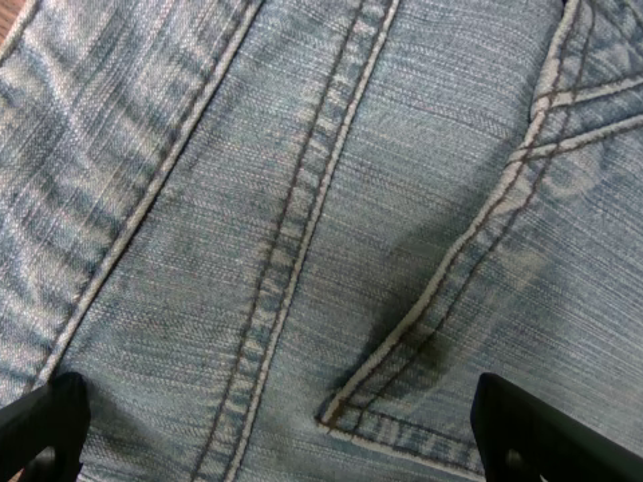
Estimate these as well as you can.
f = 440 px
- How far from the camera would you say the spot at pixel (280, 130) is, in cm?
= 12.6
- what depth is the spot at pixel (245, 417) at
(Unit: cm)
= 13.3
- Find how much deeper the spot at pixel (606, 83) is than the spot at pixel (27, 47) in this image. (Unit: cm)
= 2.7
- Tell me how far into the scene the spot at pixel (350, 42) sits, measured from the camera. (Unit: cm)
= 12.6
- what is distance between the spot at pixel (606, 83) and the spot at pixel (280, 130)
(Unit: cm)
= 10.0
